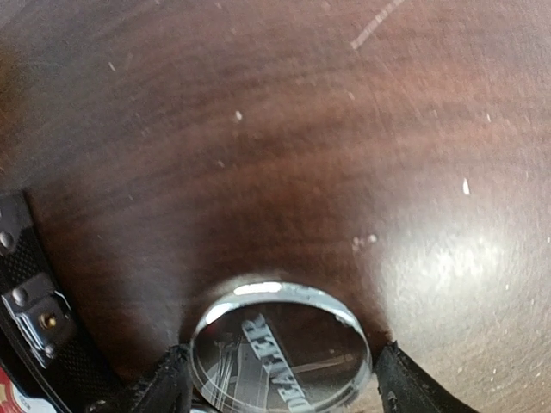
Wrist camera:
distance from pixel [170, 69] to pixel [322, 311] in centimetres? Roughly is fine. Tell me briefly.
Somewhere around 8 centimetres.

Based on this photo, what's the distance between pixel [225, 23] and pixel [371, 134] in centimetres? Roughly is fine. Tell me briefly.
Just about 5 centimetres.

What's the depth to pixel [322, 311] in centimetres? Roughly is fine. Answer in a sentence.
I'd estimate 9 centimetres.

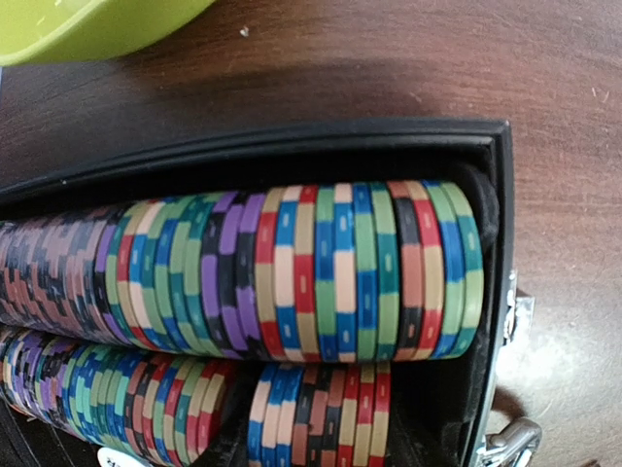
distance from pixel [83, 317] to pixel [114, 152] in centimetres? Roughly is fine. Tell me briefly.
Somewhere around 7 centimetres.

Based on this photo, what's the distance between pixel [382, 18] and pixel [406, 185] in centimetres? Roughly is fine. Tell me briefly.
Just about 6 centimetres.

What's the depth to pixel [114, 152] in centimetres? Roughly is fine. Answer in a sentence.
I'd estimate 10 centimetres.

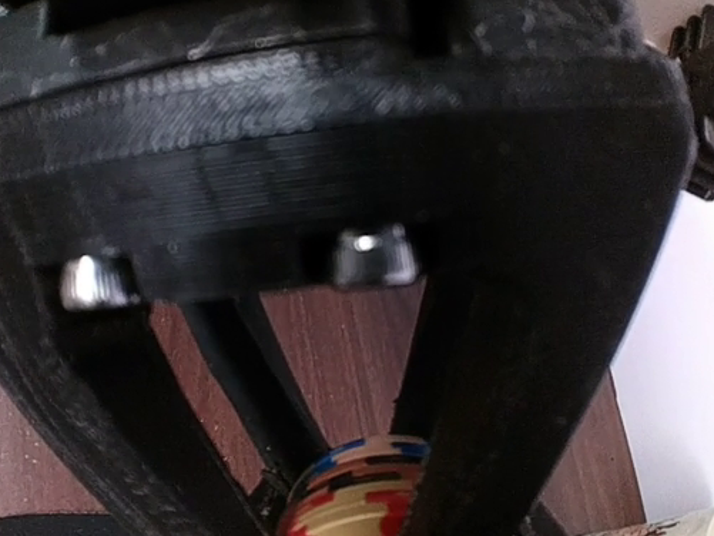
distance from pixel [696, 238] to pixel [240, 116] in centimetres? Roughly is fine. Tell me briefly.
Somewhere around 49 centimetres.

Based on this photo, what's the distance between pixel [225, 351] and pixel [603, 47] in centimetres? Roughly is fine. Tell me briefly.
Just about 7 centimetres.

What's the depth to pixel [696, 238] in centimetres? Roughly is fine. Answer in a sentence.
I'd estimate 39 centimetres.

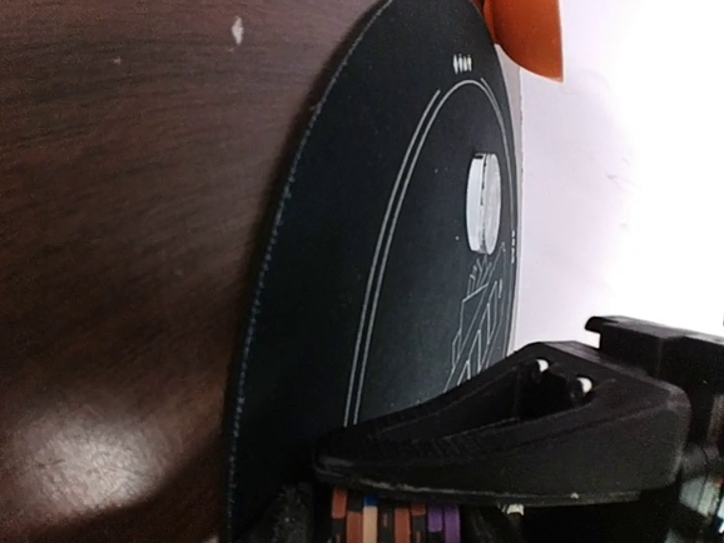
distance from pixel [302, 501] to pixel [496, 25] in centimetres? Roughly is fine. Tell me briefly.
Somewhere around 31 centimetres.

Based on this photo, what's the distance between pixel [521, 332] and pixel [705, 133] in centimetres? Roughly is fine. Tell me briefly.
Just about 43 centimetres.

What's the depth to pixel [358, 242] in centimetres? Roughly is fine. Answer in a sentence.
I'd estimate 11 centimetres.

